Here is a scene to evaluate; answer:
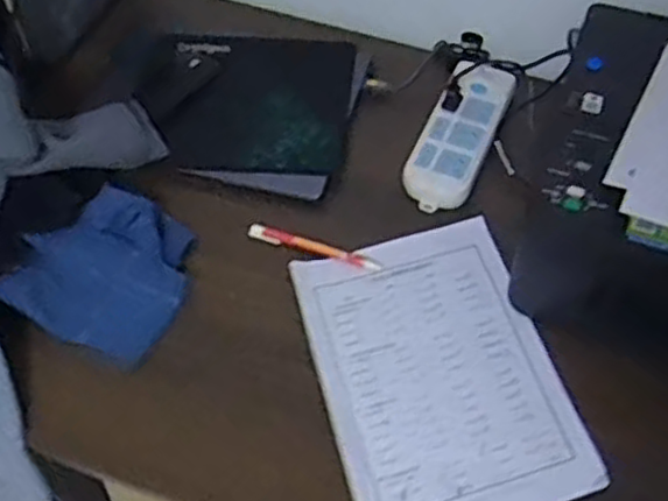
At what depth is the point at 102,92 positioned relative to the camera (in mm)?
915

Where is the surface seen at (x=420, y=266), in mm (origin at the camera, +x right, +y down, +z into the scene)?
(87, 15, 804)

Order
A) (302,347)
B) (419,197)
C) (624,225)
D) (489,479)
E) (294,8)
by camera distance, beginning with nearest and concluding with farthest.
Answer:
(624,225)
(489,479)
(302,347)
(419,197)
(294,8)

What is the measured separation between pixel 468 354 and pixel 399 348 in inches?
2.54

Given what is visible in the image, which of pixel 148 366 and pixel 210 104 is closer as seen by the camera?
pixel 148 366

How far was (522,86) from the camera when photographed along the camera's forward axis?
3.061 ft

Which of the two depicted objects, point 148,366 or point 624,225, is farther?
point 148,366

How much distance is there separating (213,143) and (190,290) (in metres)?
0.171

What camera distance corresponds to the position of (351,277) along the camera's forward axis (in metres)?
0.802

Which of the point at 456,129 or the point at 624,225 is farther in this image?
the point at 456,129

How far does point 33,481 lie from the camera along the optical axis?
30.45 inches

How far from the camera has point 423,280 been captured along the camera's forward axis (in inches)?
31.31

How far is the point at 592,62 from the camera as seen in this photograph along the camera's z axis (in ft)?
2.387

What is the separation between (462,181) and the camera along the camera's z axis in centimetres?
83.4

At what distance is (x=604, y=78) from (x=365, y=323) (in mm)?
320

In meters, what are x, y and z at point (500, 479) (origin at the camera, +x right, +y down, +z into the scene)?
(0.143, 0.194, 0.694)

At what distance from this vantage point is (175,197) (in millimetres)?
852

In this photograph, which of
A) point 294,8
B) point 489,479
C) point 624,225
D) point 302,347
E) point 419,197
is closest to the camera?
point 624,225

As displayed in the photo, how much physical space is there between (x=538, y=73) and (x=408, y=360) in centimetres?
40.7

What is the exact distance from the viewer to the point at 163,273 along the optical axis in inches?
31.80

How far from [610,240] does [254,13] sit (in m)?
0.567

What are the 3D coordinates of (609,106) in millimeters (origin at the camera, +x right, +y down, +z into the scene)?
(250, -130, 708)

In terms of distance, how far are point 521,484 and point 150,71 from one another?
597mm
